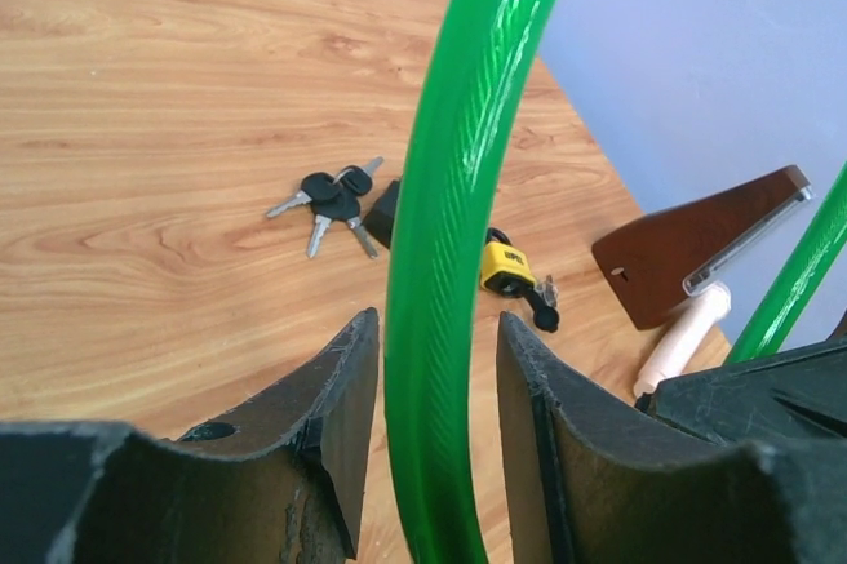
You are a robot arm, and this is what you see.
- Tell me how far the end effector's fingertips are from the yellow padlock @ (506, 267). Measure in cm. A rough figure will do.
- 32 centimetres
